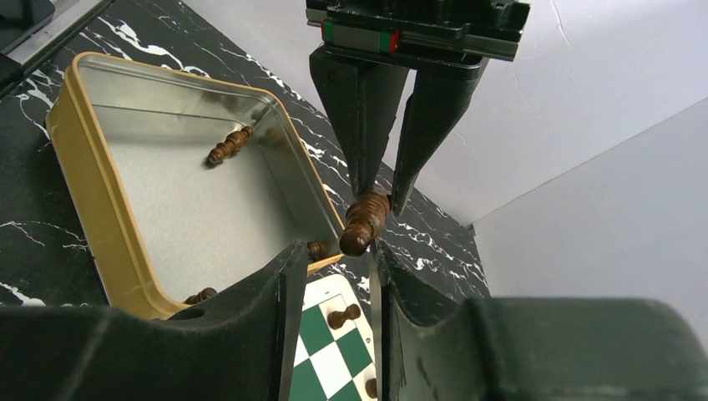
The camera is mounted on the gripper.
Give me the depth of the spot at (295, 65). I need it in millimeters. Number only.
542

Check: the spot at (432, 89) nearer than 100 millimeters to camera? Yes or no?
no

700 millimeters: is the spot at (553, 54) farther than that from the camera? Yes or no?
no

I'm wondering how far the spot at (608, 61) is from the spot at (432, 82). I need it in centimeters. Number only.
59

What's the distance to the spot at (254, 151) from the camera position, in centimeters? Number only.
39

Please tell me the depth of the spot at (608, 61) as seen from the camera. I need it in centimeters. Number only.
55

